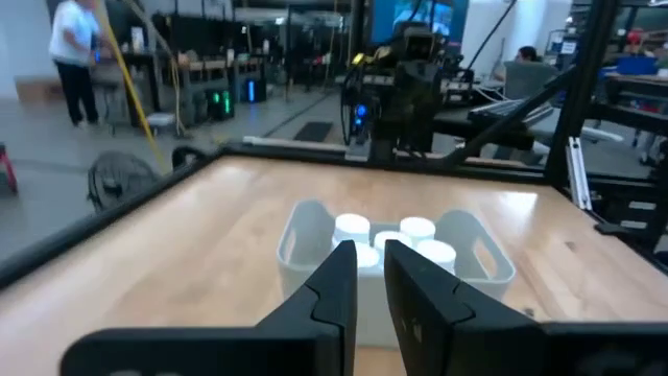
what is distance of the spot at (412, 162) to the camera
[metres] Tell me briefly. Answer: In this image, the depth of the spot at (412, 162) is roughly 0.745 metres.
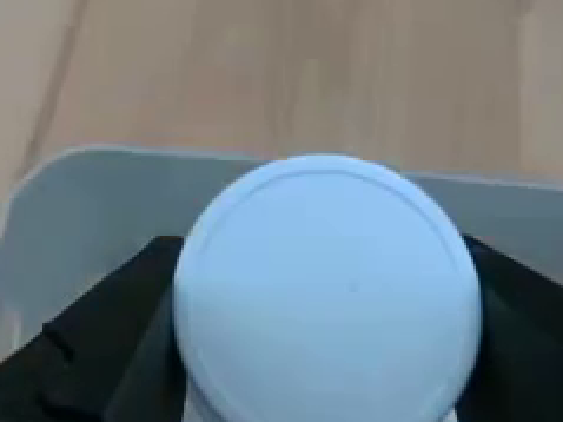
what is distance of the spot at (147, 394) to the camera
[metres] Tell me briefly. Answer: In this image, the depth of the spot at (147, 394) is roughly 0.076 metres.
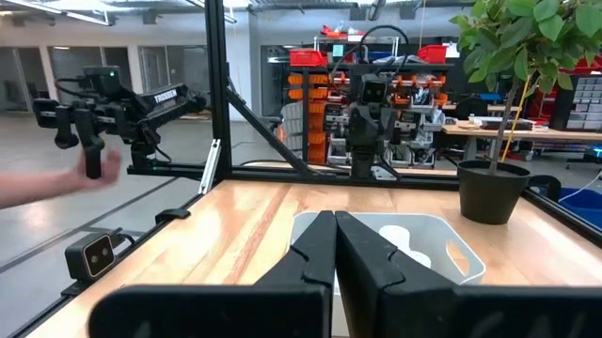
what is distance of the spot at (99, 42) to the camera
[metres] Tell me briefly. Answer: In this image, the depth of the spot at (99, 42) is roughly 4.951 metres.
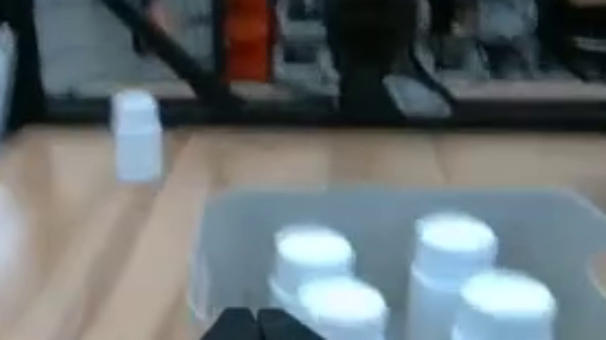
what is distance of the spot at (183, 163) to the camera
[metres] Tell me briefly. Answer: In this image, the depth of the spot at (183, 163) is roughly 0.657 metres.
